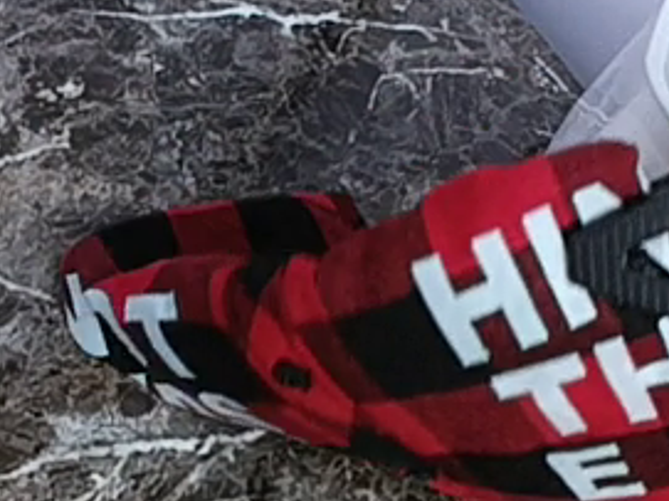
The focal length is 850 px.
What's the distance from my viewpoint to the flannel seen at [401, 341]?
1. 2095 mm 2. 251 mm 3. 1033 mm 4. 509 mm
2. 251 mm
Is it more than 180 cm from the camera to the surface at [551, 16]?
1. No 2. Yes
1. No
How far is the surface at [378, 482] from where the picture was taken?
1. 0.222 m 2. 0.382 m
2. 0.382 m
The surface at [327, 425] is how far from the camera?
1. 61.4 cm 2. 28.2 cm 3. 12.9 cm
2. 28.2 cm
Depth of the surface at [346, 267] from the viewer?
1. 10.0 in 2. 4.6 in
1. 10.0 in
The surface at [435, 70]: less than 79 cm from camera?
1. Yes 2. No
1. Yes
